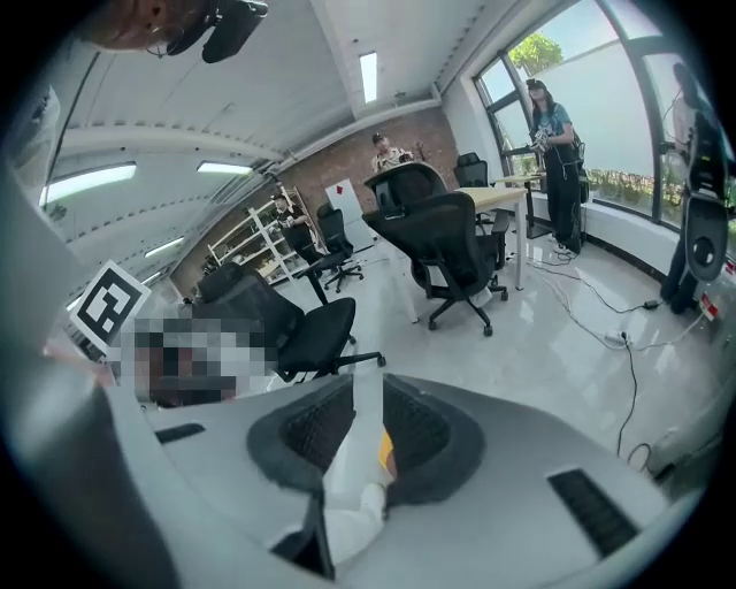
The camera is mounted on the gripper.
I'd like the distance from the camera to the surface at (378, 368). Report lengths in m.
Answer:
1.10 m
Length of the straight line joining the surface at (378, 368) and the surface at (347, 275), in m?
Answer:
1.88 m
Give me the direct distance from the surface at (483, 227) to the surface at (324, 200). Report lengths in m.
Answer:
3.32 m
How far does the camera sit from the surface at (347, 275), in m?
Answer:
2.77 m
Which is nearer in depth, the surface at (265, 211) or the surface at (483, 227)?
Answer:
The surface at (483, 227)
Is the separation between the surface at (344, 252) and the camera under 3.5 m? True or false?
Answer:
True
